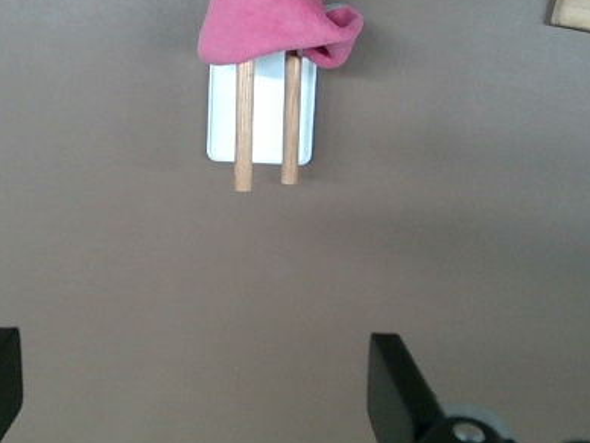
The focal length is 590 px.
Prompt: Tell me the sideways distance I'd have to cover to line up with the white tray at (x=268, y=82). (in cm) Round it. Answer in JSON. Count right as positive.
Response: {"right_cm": 4}

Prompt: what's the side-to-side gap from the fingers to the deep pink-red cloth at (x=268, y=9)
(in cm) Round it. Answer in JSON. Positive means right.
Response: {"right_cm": 3}

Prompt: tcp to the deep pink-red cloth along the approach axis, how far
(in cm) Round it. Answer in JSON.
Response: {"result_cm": 29}

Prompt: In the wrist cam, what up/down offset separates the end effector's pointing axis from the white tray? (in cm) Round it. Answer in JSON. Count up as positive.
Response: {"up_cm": 8}

